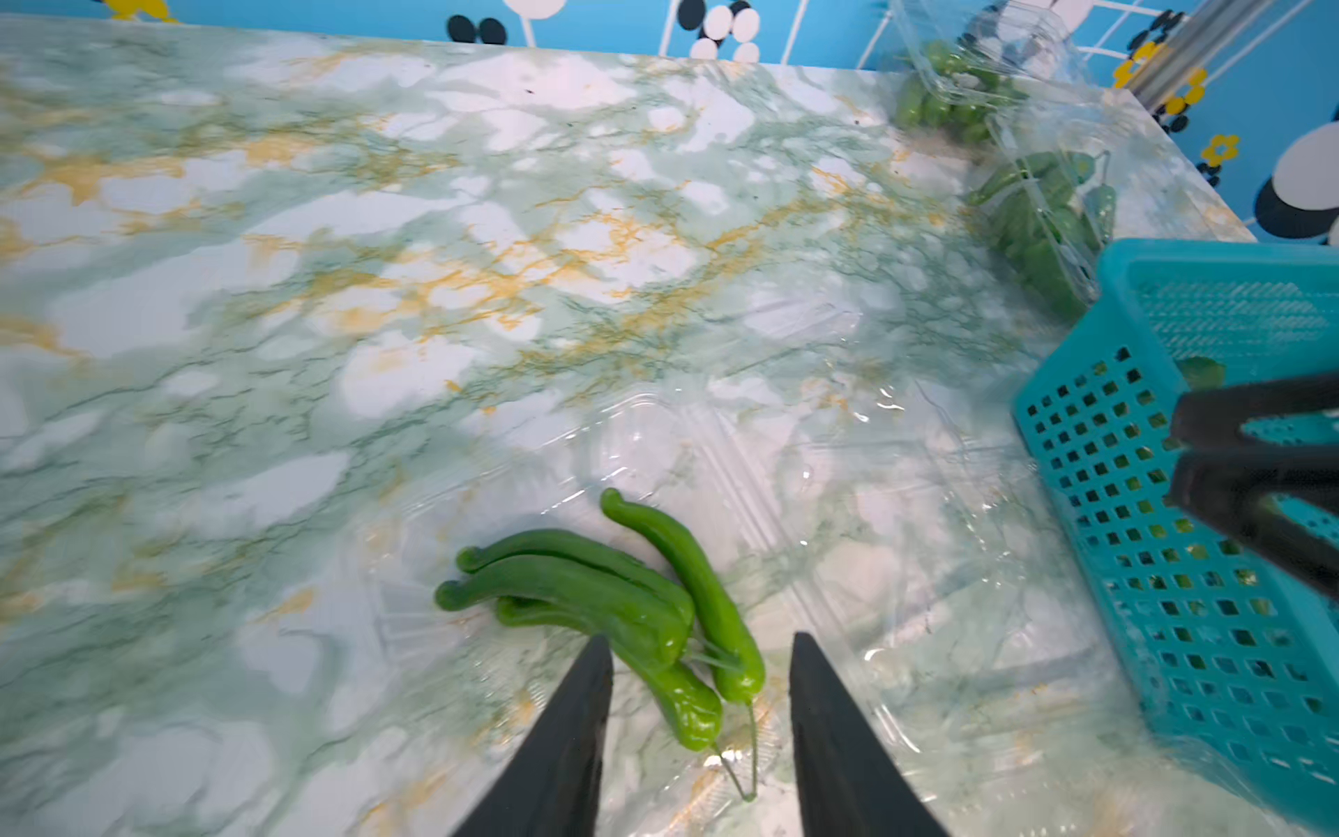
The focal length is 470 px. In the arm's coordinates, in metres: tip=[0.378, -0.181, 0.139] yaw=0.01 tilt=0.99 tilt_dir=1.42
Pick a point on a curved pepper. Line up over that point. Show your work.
Curved pepper: at (741, 681)
Going straight down, the gripper lands at: (632, 662)
Gap right in the picture ~ 0.047 m
Gap up in the picture ~ -0.006 m
Picture right, in the arm's axes = (cos(yaw), sin(yaw)) = (cos(0.01), sin(0.01)) = (1.000, 0.010)
Picture up, in the arm's axes = (-sin(yaw), cos(yaw)) = (-0.010, 1.000)
Move = gap right * picture right + gap up * picture up = 0.047 * (1.000, 0.010) + (-0.006) * (-0.010, 1.000) = (0.047, -0.006) m
Target = tip + move = (0.378, -0.181) + (0.047, -0.006) = (0.425, -0.187) m
Length of the move = sqrt(0.047**2 + (-0.006)**2) = 0.047 m
Lined up before moving (within 0.02 m)? 0.047 >= 0.02, so no
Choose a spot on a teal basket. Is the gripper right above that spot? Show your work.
Teal basket: at (1224, 637)
Going straight down, the gripper lands at: (632, 662)
Gap right in the picture ~ 0.253 m
Gap up in the picture ~ 0.007 m
Picture right, in the arm's axes = (cos(yaw), sin(yaw)) = (cos(0.01), sin(0.01)) = (1.000, 0.010)
Picture up, in the arm's axes = (-sin(yaw), cos(yaw)) = (-0.010, 1.000)
Move = gap right * picture right + gap up * picture up = 0.253 * (1.000, 0.010) + 0.007 * (-0.010, 1.000) = (0.253, 0.010) m
Target = tip + move = (0.378, -0.181) + (0.253, 0.010) = (0.631, -0.171) m
Length of the move = sqrt(0.253**2 + 0.010**2) = 0.253 m
Lined up (within 0.02 m)? 0.253 >= 0.02, so no
